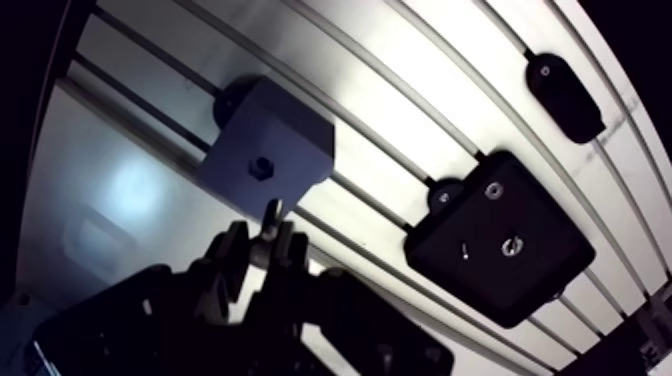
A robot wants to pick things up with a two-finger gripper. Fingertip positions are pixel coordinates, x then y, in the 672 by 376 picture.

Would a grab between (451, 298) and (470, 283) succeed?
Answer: Yes

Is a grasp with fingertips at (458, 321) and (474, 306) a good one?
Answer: No

